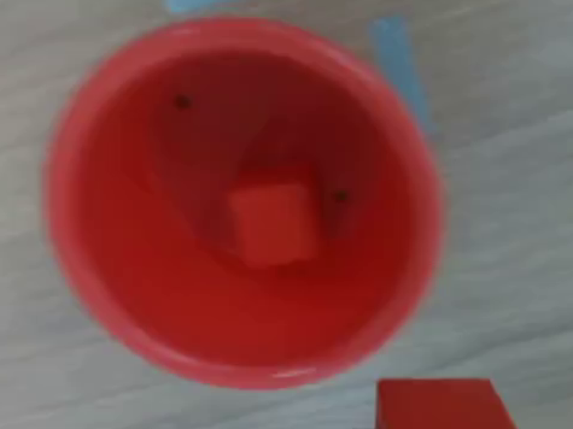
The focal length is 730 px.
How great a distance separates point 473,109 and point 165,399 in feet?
0.516

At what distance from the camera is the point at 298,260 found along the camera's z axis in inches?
9.64

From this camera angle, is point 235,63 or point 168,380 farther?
point 168,380

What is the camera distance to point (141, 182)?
0.746 feet

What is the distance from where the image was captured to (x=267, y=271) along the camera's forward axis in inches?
9.57

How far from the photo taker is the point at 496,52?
0.756 ft

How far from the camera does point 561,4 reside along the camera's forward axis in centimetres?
22.4

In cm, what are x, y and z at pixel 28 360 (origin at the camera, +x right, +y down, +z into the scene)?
(-9.7, 5.5, 28.1)

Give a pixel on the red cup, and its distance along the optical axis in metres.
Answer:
(129, 293), 0.195 metres

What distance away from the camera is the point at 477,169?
9.63 inches

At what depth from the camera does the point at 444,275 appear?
26.0 centimetres

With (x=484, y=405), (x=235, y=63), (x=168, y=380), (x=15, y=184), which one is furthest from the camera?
(x=168, y=380)

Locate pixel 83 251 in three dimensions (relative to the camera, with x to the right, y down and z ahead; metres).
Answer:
(-0.050, 0.009, 0.182)

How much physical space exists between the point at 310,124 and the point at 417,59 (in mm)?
39

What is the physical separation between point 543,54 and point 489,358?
0.363 ft

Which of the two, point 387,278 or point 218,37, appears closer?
point 218,37

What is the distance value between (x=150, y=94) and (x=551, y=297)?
15.4 centimetres

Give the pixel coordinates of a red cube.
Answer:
(446, 424)

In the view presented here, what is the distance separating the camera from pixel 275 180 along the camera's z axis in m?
0.221
